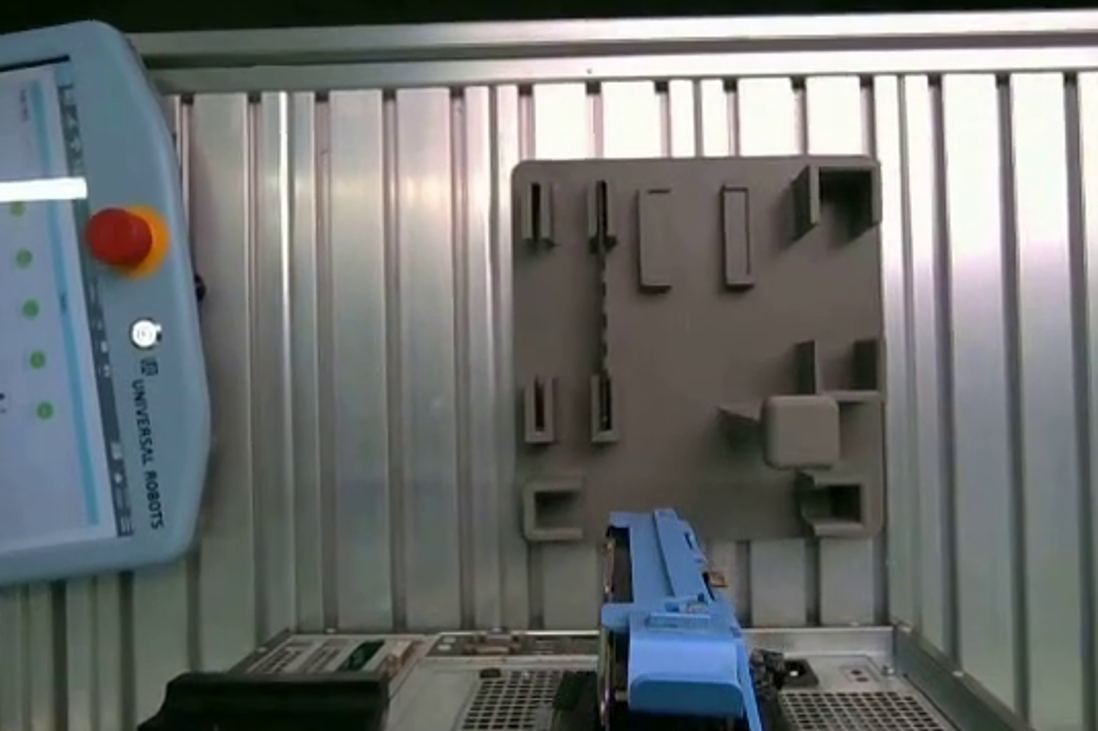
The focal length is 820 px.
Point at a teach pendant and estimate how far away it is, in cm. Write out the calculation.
Position in the image: (54, 300)
Opposite edges: (86, 23), (86, 573)
Span in pixels = 573 - 23 = 550 px
Real span ≈ 29.3 cm
Distance = focal length · real span / span in pixels = 820 · 29.3 / 550 = 43.7 cm
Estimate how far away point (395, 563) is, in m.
0.46
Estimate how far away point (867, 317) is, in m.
0.46
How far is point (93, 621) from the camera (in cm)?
46.5
